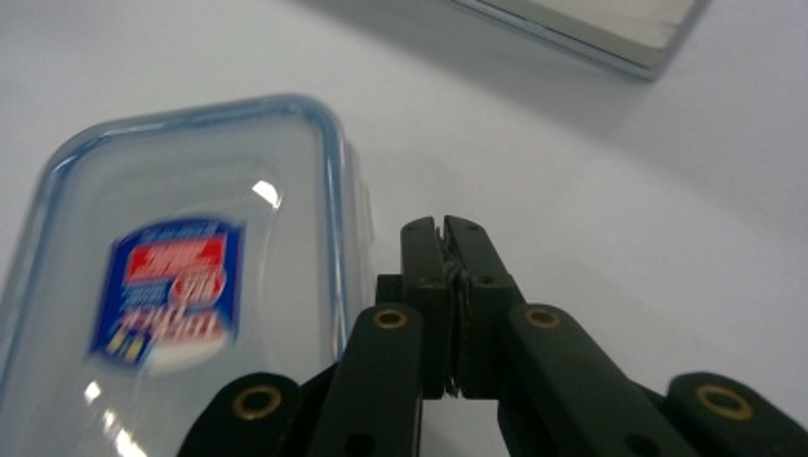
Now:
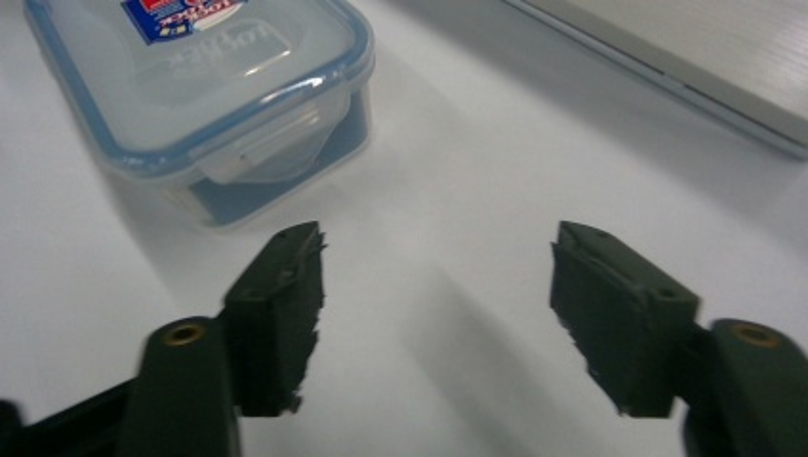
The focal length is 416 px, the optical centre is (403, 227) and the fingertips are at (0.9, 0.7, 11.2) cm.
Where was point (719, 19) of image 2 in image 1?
out of view
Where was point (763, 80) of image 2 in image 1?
[606, 13]
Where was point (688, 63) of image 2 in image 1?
[545, 8]
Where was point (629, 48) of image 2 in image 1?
[494, 0]
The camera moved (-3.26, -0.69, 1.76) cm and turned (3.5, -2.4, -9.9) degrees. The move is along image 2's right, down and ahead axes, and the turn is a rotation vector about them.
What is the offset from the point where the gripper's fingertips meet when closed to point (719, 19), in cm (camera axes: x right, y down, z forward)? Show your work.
In image 1: out of view, so can't triangulate
Estimated depth ≈ 18.6 cm
Right of the camera ≈ 14.3 cm
Down from the camera ≈ -9.4 cm
Offset = (right, down, depth) - fingertips = (14.3, -9.4, 18.6) - (0.9, 0.7, 11.2) = (13.4, -10.1, 7.4) cm
Between the fingers? no
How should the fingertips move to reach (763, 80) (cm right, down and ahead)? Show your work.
In image 1: (606, 13)
Lens distortion: small
Corrected for the turn = (606, 13) rotated by (-3.5, 2.4, 9.9) degrees = (654, 79)
Parallax in x = 654 - 763 = -109 px
Pixels from centre = 654 - 403 = 251 px
Depth = (focal length · move right - pixels from centre · move ahead) / parallax = (416 · (-3.26) - 251 · 1.76) / (-109) = (-1356.16 - 441.76) / (-109) = -1797.92 / (-109) = 16.5 cm
Right of the camera = (x - centre x) · depth / focal length = (763 - 403) · 16.5 / 416 = 14.3 cm
Down from the camera = (y - centre y) · depth / focal length = (80 - 227) · 16.5 / 416 = -5.8 cm
Offset = (right, down, depth) - fingertips = (14.3, -5.8, 16.5) - (0.9, 0.7, 11.2) = (13.4, -6.5, 5.3) cm
Between the fingers? no
